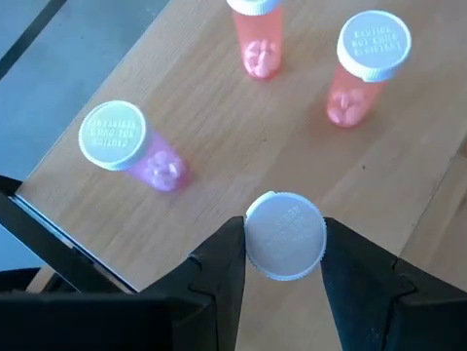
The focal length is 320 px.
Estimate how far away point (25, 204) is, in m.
0.179
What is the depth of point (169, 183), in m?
0.167
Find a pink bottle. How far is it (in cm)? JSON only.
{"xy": [375, 35], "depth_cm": 11.8}
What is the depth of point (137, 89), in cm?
19.1
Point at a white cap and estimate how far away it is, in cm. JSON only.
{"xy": [283, 224], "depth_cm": 9.8}
